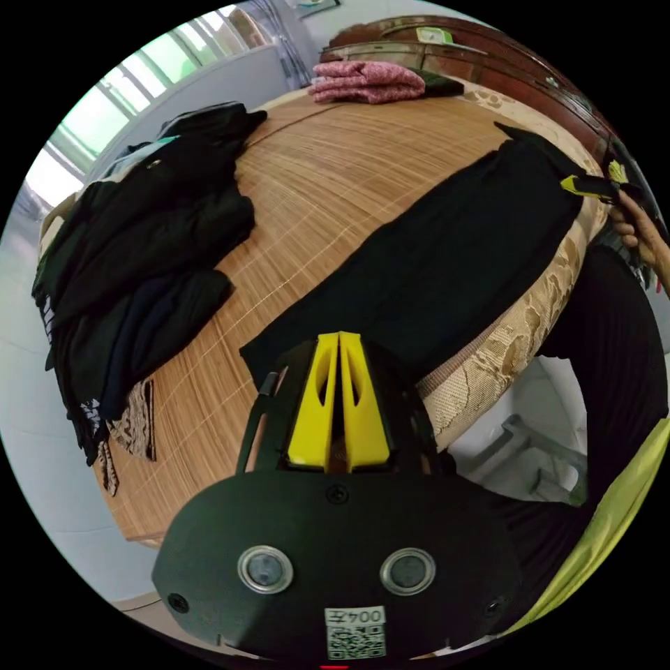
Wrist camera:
Question: does the camera sit more than 0.4m from the point at (174, 448)
Reply YES or NO.
Answer: NO

Question: Relative to the point at (440, 488), how far back does the point at (249, 216) sit?
Answer: 0.201m

Question: I'm wondering how far the point at (400, 444) is from the point at (440, 488).
Answer: 0.022m

Question: From where this photo was taken, how far away is the point at (398, 466)?
Answer: 0.057m

Question: Between the point at (249, 216) and the point at (398, 466), how far is it?
Answer: 0.336m

Question: What is the Euclidean distance between the point at (174, 448) and the point at (287, 281)?
Answer: 0.288m

Question: What distance separates the point at (282, 284) from the camera?
Answer: 0.218m

